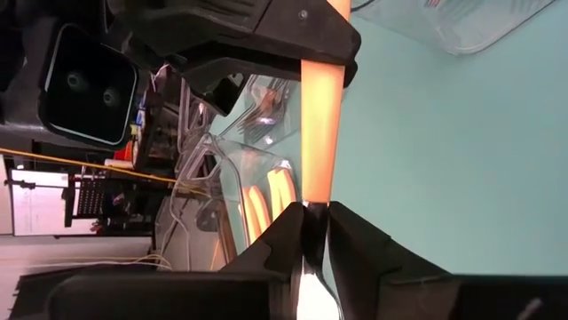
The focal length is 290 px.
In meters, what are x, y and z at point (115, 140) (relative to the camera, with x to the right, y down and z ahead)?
(-0.076, -0.010, 0.127)

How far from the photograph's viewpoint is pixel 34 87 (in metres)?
0.099

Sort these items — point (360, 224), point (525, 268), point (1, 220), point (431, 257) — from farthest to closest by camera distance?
point (1, 220), point (431, 257), point (525, 268), point (360, 224)

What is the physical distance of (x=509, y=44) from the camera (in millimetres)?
180

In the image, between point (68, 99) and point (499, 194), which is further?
point (499, 194)

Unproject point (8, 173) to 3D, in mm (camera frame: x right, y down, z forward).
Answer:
(-2877, 113, 2940)

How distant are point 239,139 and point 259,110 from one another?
0.083 metres

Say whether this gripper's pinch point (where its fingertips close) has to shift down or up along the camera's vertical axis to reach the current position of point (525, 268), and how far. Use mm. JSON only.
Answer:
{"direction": "down", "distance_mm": 41}

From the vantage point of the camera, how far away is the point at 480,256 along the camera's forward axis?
0.180 metres

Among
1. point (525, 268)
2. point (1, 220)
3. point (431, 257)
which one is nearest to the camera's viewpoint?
point (525, 268)

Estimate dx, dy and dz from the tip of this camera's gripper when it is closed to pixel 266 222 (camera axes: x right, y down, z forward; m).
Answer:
(-0.035, 0.057, 0.255)

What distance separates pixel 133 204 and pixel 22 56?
2410 mm

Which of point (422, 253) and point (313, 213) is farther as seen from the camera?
point (422, 253)

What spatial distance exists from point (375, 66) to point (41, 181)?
98.90 inches

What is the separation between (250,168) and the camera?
426 mm

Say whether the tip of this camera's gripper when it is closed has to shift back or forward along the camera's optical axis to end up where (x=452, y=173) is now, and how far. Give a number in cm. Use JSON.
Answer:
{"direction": "forward", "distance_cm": 9.1}

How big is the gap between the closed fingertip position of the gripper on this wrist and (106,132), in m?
0.095

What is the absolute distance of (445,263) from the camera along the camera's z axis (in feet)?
0.646

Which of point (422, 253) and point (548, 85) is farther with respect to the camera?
point (422, 253)

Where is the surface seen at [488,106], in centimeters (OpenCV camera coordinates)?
(13.3, -3.7, 18.7)

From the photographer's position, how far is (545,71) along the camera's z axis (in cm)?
16.4

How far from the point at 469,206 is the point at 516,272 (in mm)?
44

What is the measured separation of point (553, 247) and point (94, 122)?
9.22 inches

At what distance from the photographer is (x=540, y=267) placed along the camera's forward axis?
0.512 feet

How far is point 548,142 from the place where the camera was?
159 mm

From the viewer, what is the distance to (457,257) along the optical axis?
0.626 ft

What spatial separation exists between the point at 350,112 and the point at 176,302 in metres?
0.274
